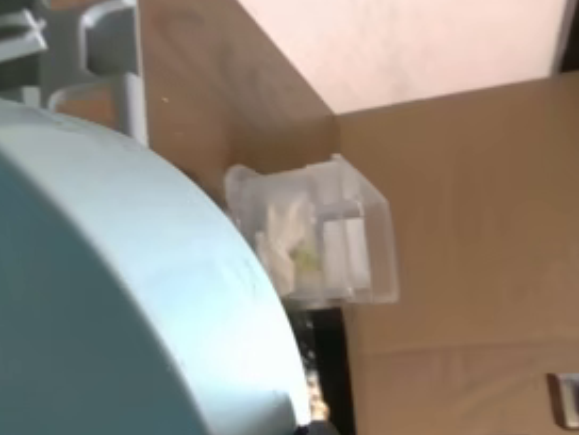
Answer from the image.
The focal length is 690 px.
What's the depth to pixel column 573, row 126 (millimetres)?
1094
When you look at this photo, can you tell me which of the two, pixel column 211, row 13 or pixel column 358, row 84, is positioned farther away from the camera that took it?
pixel column 358, row 84
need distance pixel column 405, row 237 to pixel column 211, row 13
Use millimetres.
603
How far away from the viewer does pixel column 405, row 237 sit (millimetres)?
1153
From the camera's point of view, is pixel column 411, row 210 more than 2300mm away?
no
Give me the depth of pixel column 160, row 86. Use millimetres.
531
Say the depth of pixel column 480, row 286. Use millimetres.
1110
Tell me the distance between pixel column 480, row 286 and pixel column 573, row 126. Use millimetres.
288
